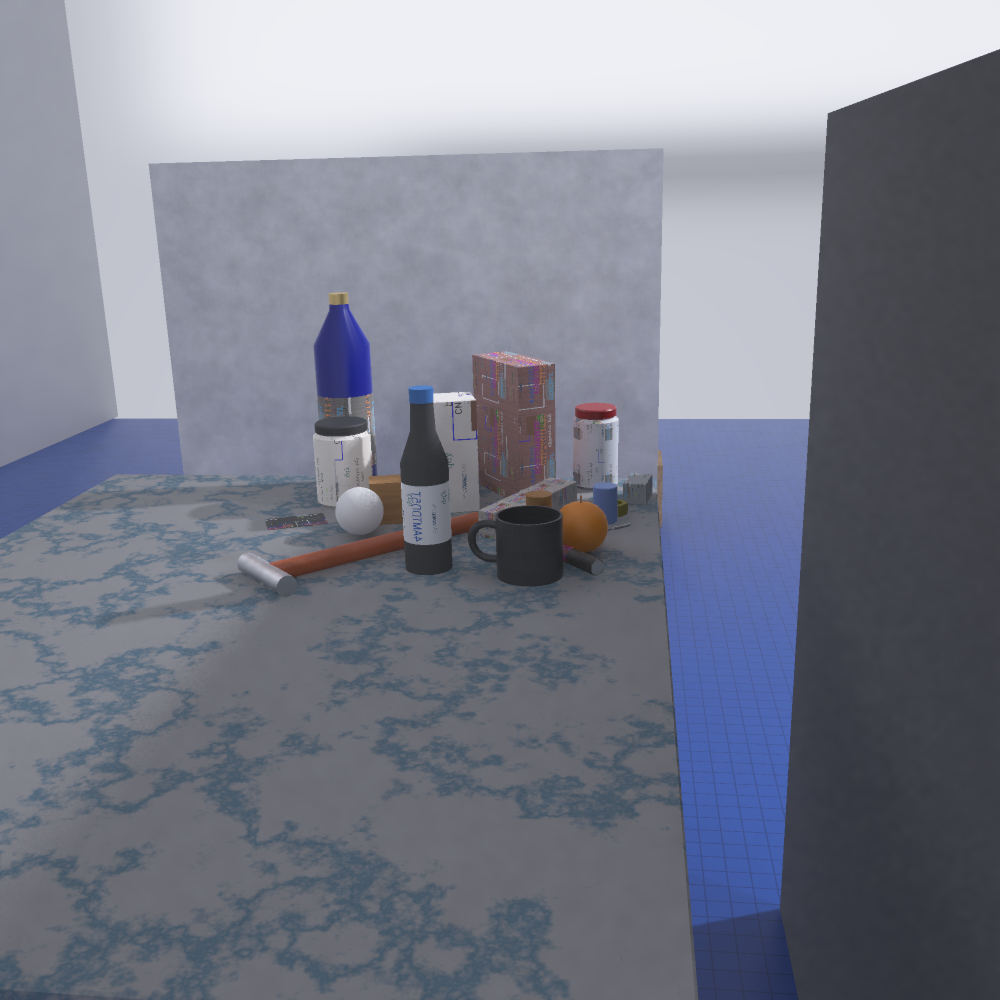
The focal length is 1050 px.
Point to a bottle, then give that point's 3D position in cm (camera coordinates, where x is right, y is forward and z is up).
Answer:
[425,491], at (-9.1, 128.1, 1.0)

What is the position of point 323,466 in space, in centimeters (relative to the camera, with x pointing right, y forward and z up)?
(-26.5, 157.9, 5.0)

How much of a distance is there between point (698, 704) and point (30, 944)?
219.1 cm

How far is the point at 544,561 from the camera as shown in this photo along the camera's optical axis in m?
1.260

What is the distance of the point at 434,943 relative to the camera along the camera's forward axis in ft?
2.195

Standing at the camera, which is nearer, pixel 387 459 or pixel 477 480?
pixel 477 480

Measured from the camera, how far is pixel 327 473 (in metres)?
1.578

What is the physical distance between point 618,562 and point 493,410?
1.286 ft

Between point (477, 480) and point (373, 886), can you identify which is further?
point (477, 480)

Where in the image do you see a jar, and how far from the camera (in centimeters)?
[341,457], 156.7 centimeters

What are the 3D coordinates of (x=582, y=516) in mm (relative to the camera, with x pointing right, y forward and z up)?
(106, 1347, -21)

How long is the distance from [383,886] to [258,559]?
2.127 ft

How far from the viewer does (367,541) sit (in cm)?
136.7

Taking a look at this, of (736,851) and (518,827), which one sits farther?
(736,851)

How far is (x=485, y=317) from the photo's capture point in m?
1.972

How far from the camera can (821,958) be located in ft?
4.988

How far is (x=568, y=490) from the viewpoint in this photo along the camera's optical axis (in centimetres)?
155.4

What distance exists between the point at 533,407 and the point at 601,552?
288 mm

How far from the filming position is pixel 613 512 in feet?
4.881
